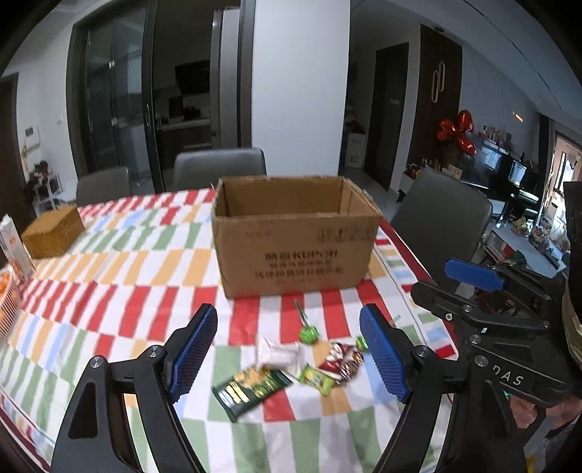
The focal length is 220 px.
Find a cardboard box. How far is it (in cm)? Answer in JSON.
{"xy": [286, 235], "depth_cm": 28.1}
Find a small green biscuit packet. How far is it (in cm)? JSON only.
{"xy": [312, 376], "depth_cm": 23.7}
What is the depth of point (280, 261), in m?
0.308
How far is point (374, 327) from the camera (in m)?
0.097
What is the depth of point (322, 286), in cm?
35.5
